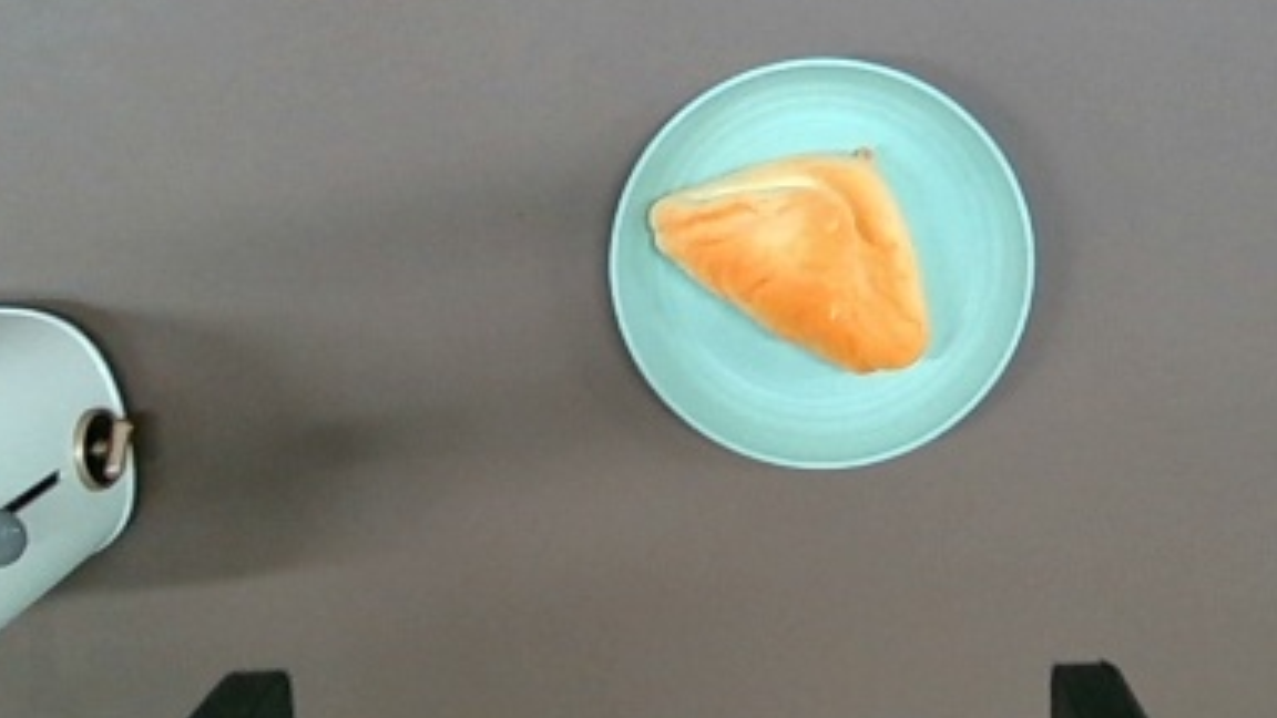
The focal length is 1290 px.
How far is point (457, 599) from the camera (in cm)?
67.2
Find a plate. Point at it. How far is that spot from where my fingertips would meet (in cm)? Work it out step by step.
Where the fingertips would meet: at (686, 658), depth: about 15.5 cm
Plate: at (739, 383), depth: about 63.1 cm
Ahead = object depth - fingertip depth = 63.1 - 15.5 = 47.6 cm
Right of the fingertips: about -0.3 cm
Down from the fingertips: about 2.8 cm
Total distance = sqrt(ahead^2 + right^2 + down^2) = sqrt(47.6^2 + (-0.3)^2 + 2.8^2) = 47.7 cm
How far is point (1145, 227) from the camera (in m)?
0.624
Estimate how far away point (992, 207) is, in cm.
61.2
